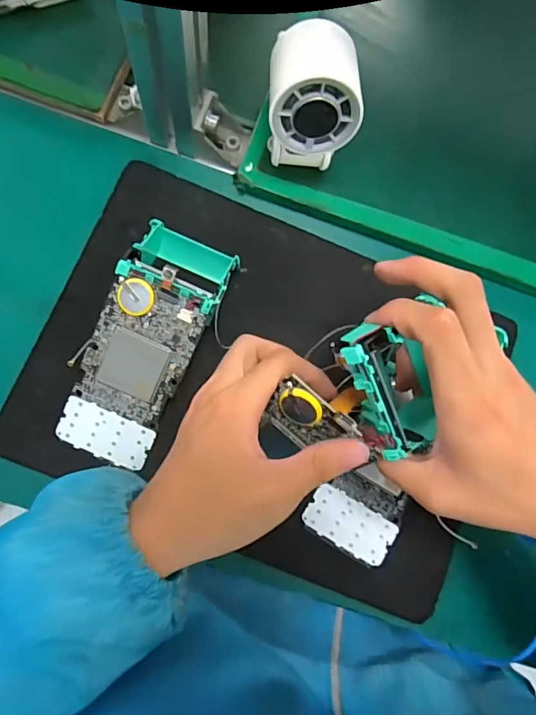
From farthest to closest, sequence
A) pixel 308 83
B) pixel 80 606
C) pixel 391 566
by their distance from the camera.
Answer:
pixel 391 566, pixel 308 83, pixel 80 606

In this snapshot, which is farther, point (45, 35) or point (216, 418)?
point (45, 35)

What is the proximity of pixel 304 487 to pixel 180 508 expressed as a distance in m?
0.06

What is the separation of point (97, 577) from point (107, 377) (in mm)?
145

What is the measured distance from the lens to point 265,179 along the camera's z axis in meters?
0.37

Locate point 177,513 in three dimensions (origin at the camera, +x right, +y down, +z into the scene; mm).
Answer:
(-44, 75, 224)

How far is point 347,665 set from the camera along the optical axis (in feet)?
1.14

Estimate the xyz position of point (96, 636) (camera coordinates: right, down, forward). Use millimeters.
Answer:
(-78, 126, 210)

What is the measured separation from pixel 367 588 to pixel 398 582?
23mm

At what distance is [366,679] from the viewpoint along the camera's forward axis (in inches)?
13.07

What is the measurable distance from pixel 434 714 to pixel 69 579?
0.854 feet

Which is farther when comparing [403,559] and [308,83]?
[403,559]

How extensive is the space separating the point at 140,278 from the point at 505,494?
9.67 inches

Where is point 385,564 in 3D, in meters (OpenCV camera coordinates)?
(0.086, 0.150, 0.336)

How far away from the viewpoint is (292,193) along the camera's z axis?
374 mm

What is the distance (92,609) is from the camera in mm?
207

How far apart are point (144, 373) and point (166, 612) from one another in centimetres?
15.0

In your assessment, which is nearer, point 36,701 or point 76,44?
point 36,701

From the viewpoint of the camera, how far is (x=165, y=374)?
0.32 meters

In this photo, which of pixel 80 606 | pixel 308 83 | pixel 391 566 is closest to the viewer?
pixel 80 606

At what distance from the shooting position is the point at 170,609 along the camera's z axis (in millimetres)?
233

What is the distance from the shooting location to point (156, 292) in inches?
12.25

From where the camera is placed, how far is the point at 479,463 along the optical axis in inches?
8.31
